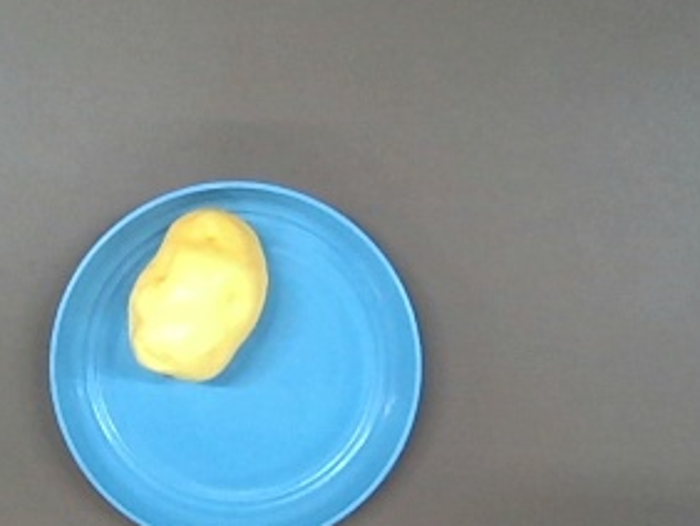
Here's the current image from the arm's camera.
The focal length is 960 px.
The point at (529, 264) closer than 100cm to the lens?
yes
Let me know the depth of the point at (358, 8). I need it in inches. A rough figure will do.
Roughly 21in.
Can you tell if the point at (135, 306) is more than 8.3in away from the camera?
yes
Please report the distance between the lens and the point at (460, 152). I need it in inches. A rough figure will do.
Somewhere near 21in.
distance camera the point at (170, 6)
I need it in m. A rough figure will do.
About 0.53m.
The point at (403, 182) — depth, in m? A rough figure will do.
I'd estimate 0.54m.
